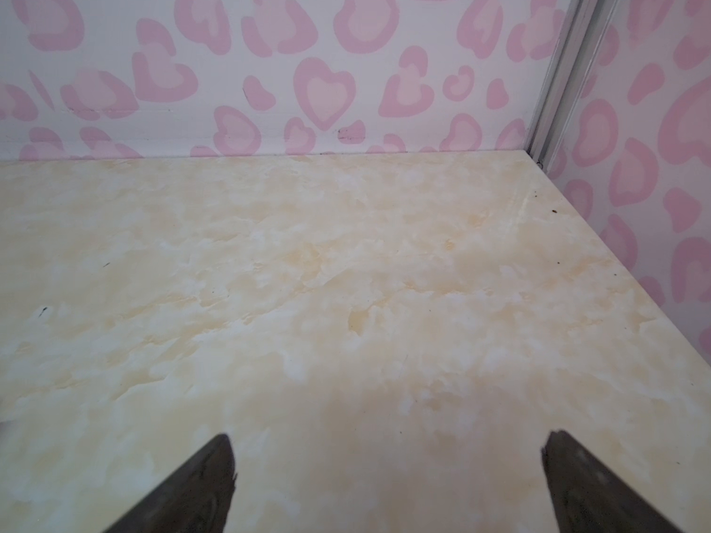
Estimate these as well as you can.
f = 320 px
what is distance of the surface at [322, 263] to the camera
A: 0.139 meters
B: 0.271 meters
B: 0.271 meters
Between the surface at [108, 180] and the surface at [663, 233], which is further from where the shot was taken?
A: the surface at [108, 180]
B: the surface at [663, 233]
A: the surface at [108, 180]
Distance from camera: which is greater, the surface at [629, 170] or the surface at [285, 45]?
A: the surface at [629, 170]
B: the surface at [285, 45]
B: the surface at [285, 45]
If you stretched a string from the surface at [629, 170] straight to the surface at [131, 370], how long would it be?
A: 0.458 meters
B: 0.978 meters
A: 0.458 meters
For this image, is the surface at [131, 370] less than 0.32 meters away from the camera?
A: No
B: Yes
B: Yes
